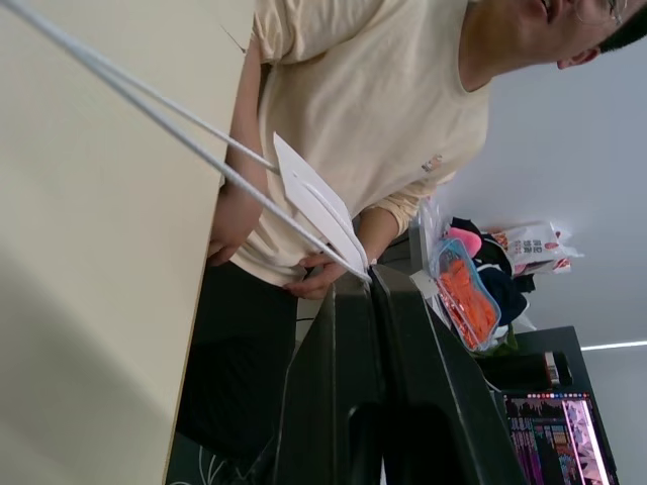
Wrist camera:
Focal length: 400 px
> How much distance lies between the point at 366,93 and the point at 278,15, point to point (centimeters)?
about 16.5cm
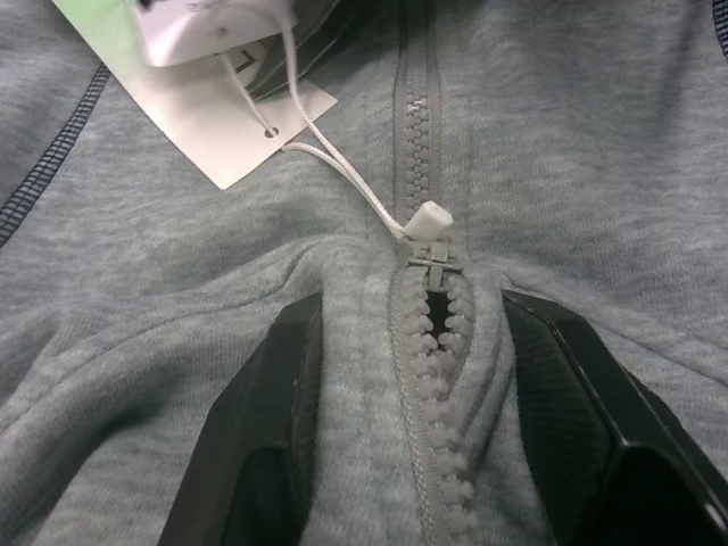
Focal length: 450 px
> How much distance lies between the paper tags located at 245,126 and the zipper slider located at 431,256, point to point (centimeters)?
about 6.8cm
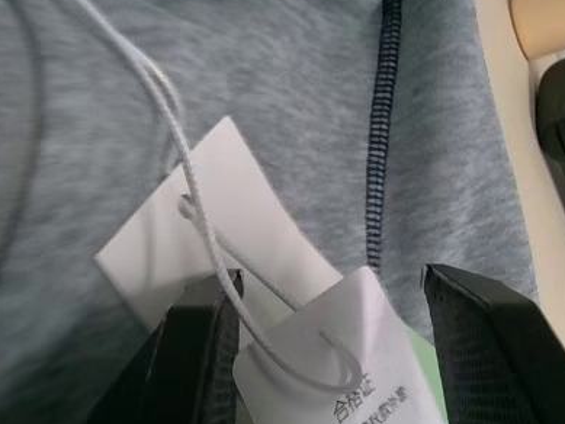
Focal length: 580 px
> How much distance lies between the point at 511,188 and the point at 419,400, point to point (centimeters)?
about 7.9cm
